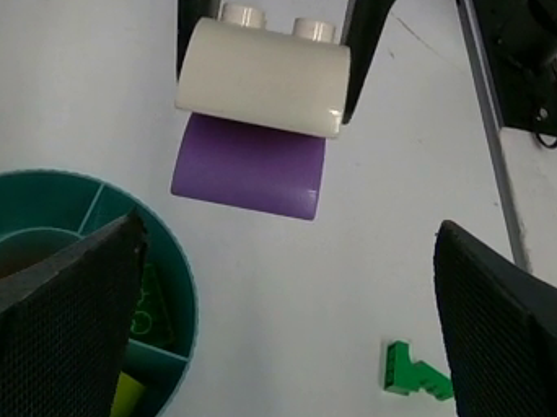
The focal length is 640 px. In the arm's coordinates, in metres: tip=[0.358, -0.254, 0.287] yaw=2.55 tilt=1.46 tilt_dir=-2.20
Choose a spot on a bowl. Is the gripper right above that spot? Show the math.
Bowl: pixel (35, 181)
Going straight down, the gripper lands at: (285, 231)
Offset right in the image ≈ -0.082 m
Offset up in the image ≈ 0.100 m
Image right, in the arm's axes = (cos(yaw), sin(yaw)) = (cos(2.55), sin(2.55)) = (-0.830, 0.558)
Image up, in the arm's axes = (-sin(yaw), cos(yaw)) = (-0.558, -0.830)
Move = offset right · image right + offset up · image up = -0.082 · (-0.830, 0.558) + 0.100 · (-0.558, -0.830) = (0.012, -0.129) m
New position = tip + move = (0.358, -0.254) + (0.012, -0.129) = (0.370, -0.383) m
Length of the move = √(0.012² + (-0.129)²) = 0.130 m
Lined up (within 0.02 m)? 0.130 ≥ 0.02, so no
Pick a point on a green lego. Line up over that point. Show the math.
Green lego: pixel (416, 370)
Going straight down, the gripper lands at: (285, 231)
Offset right in the image ≈ 0.175 m
Offset up in the image ≈ 0.049 m (measured in the arm's xy plane; from this camera angle, the point appears below the landing spot)
Image right, in the arm's axes = (cos(yaw), sin(yaw)) = (cos(2.55), sin(2.55)) = (-0.830, 0.558)
Image up, in the arm's axes = (-sin(yaw), cos(yaw)) = (-0.558, -0.830)
Move = offset right · image right + offset up · image up = 0.175 · (-0.830, 0.558) + 0.049 · (-0.558, -0.830) = (-0.173, 0.057) m
New position = tip + move = (0.358, -0.254) + (-0.173, 0.057) = (0.185, -0.197) m
Length of the move = √((-0.173)² + 0.057²) = 0.182 m
Lined up before moving (within 0.02 m)? 0.182 ≥ 0.02, so no
